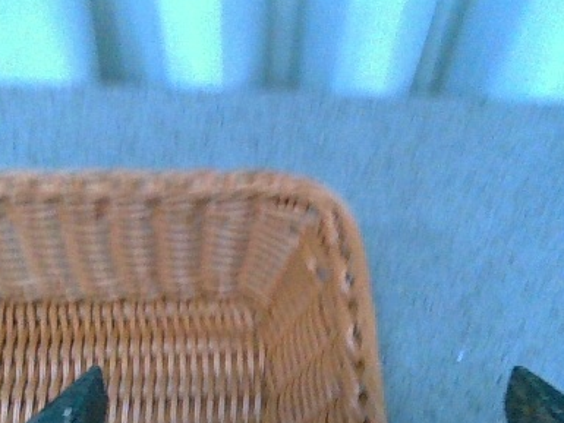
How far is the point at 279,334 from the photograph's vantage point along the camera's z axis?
0.852 feet

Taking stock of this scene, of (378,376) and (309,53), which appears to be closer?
(378,376)

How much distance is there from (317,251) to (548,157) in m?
0.210

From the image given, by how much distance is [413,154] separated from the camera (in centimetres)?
37.3

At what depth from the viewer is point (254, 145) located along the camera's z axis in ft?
1.218

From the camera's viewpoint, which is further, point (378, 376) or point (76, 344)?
point (76, 344)

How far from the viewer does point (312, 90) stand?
419 mm

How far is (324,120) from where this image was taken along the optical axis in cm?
39.0

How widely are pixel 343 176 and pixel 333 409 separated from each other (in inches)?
7.07

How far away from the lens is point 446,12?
38.6 centimetres

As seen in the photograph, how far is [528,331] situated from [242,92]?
235 millimetres

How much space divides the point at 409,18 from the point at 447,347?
0.203 meters

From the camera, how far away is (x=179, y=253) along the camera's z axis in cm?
26.8

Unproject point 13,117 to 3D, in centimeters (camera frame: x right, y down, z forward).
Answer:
(-17.5, -6.1, 37.6)

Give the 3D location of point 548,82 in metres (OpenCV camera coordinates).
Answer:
(0.179, -0.086, 0.408)

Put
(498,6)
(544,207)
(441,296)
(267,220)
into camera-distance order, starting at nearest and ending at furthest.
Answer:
1. (267,220)
2. (441,296)
3. (544,207)
4. (498,6)

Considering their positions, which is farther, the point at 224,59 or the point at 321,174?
the point at 224,59

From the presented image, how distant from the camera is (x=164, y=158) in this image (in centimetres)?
35.9

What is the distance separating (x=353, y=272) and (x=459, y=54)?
24.9cm

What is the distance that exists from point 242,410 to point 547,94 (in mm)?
309

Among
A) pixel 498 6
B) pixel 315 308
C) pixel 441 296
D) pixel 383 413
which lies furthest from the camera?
pixel 498 6

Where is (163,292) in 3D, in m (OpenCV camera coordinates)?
(-0.057, 0.039, 0.277)

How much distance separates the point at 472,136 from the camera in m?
0.388
